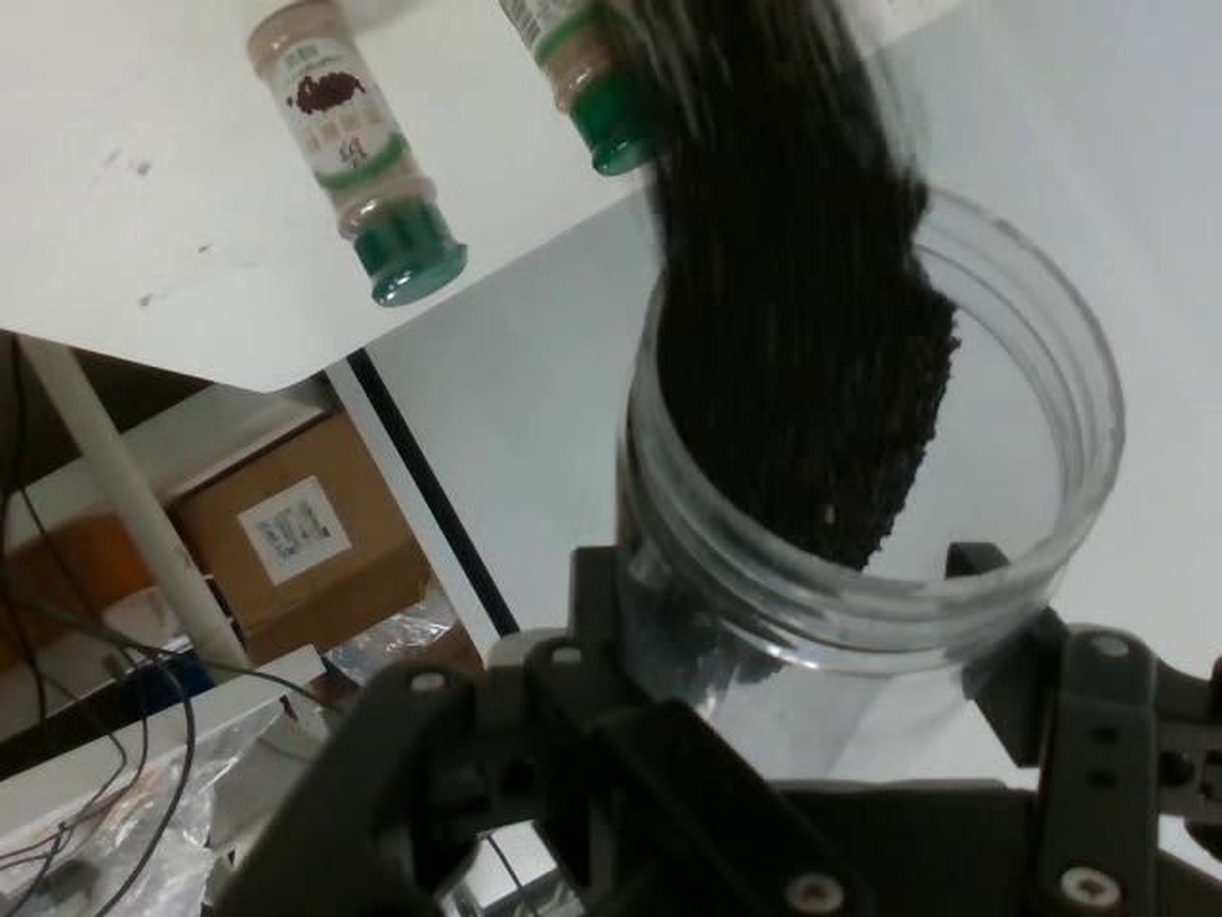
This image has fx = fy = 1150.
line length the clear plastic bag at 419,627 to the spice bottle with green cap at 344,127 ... 1.041 meters.
